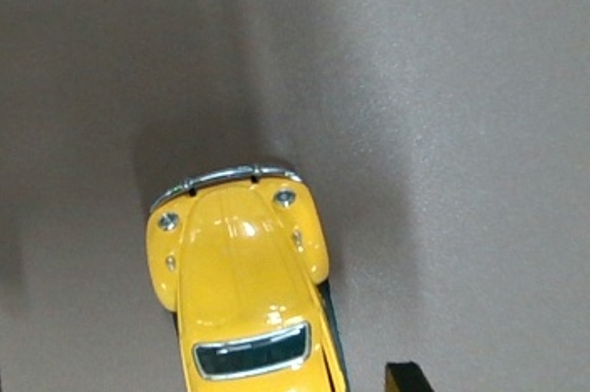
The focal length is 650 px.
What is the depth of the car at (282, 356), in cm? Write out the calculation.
Physical size ≈ 3.6 cm
Opposite edges: (185, 375), (338, 346)
Size in pixels = √((338 − 185)² + (375 − 346)²) = 156 px
Depth = focal length × physical size ÷ size in pixels = 650 × 3.6 ÷ 156 = 15.0 cm
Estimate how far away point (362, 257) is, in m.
0.18
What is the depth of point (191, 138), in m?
0.18
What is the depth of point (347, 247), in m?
0.18
